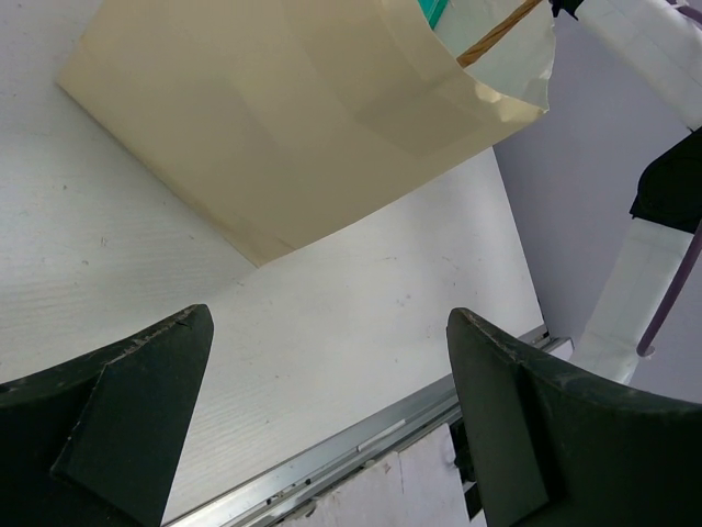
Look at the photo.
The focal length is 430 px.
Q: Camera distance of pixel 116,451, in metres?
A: 0.090 metres
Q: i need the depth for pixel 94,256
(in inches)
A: 12.0 inches
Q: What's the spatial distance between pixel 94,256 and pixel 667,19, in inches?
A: 20.9 inches
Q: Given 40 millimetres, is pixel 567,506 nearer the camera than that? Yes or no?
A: no
